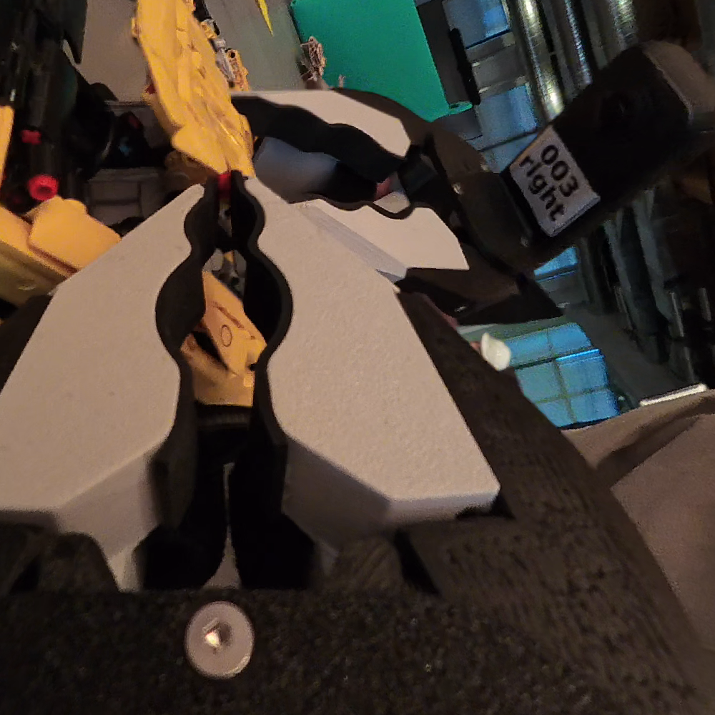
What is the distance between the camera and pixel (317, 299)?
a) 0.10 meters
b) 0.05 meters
a
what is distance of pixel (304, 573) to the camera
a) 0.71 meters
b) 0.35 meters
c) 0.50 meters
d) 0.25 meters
d
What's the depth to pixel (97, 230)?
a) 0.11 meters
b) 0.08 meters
a
